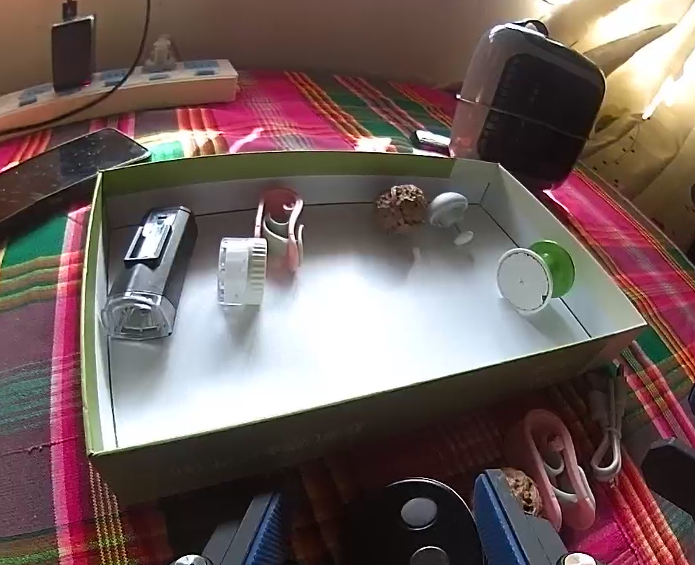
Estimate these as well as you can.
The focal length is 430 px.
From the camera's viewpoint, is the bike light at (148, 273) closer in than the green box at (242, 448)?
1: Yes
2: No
2: No
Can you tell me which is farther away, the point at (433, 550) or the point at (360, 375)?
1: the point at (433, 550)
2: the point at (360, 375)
2: the point at (360, 375)
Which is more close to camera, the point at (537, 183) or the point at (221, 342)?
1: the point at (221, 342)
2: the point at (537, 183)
1: the point at (221, 342)
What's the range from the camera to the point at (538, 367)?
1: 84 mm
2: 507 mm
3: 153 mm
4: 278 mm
3: 153 mm
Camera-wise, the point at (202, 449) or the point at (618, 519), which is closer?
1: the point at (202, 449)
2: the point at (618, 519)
1: the point at (202, 449)
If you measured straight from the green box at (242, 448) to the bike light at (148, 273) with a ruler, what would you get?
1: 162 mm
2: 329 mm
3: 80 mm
3: 80 mm
